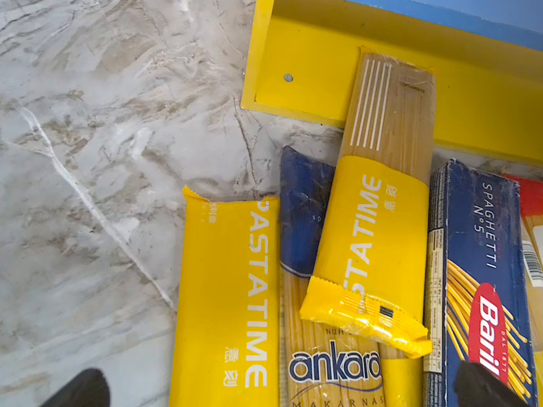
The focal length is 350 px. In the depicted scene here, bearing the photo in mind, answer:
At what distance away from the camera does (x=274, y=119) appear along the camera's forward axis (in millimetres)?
343

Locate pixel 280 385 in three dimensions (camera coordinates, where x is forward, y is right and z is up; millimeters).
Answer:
(241, 6, -113)

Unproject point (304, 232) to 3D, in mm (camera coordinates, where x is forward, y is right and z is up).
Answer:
(273, 26, -21)

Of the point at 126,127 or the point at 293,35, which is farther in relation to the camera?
the point at 293,35

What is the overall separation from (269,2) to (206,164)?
0.14 m

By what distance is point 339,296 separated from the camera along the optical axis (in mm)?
235

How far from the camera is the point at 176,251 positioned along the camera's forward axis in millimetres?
284

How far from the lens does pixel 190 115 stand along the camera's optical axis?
328 millimetres

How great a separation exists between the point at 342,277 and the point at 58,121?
0.861 ft

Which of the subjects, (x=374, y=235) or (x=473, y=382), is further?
(x=374, y=235)

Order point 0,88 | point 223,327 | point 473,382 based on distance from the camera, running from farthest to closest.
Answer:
1. point 0,88
2. point 223,327
3. point 473,382

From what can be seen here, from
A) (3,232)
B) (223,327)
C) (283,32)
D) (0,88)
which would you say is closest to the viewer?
(223,327)

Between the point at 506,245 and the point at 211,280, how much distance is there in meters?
0.23

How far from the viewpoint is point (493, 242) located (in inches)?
10.75

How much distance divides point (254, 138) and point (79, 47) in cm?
18.2

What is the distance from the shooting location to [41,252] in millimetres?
267

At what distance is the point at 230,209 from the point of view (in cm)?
27.8

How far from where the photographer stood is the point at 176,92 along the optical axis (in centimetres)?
33.4

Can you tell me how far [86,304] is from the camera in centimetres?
26.0

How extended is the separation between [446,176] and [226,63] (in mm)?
233

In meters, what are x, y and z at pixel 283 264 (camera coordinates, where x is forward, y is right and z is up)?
(0.266, 0.009, -0.042)

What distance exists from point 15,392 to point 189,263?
0.425 ft

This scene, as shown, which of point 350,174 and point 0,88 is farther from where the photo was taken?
point 0,88
